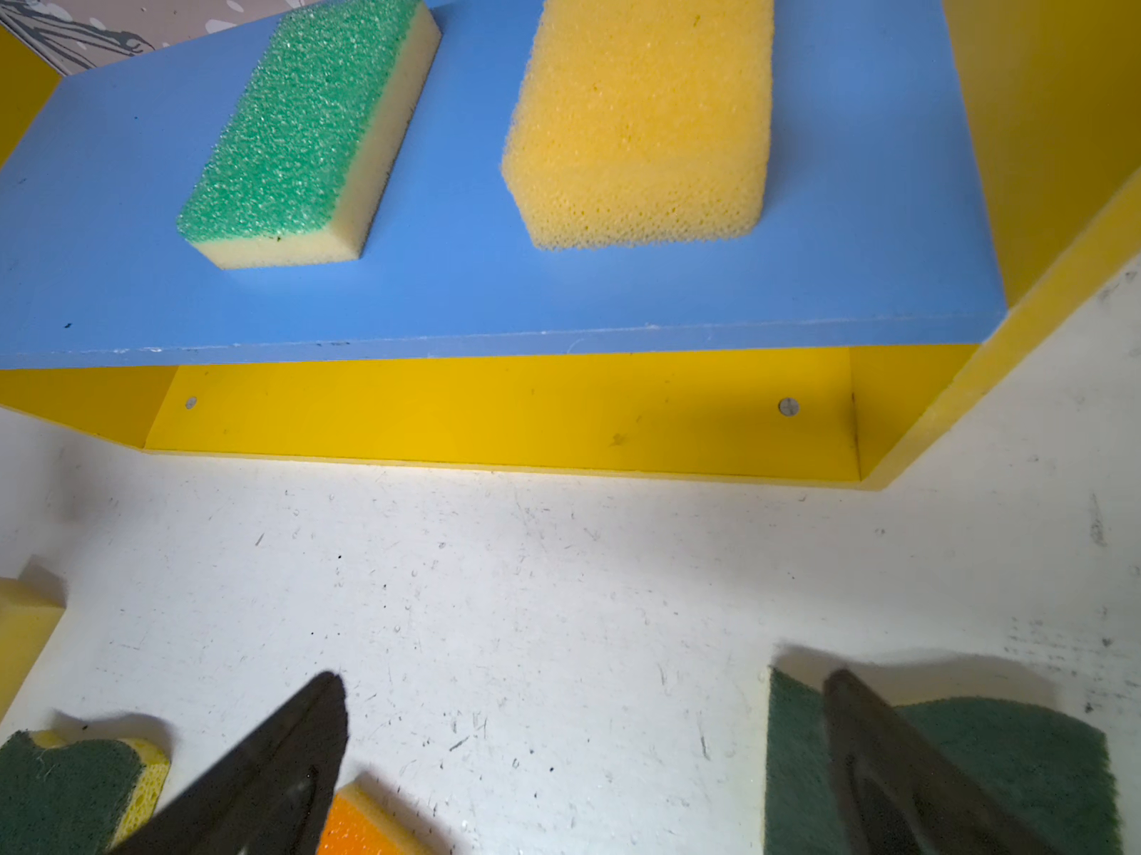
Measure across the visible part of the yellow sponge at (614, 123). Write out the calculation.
Real size ≈ 7.0 cm
Edge pixels: (512, 123), (769, 123)
Apparent size = 769 - 512 = 257 px
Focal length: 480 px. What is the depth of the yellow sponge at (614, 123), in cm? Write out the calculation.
Depth = focal length × real size / apparent size = 480 × 7.0 / 257 = 13.1 cm
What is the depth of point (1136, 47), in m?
0.07
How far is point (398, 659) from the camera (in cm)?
26.6
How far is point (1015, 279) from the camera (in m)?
0.11
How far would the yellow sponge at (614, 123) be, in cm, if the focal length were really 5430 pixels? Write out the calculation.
Depth = focal length × real size / apparent size = 5430 × 7.0 / 257 = 147.9 cm
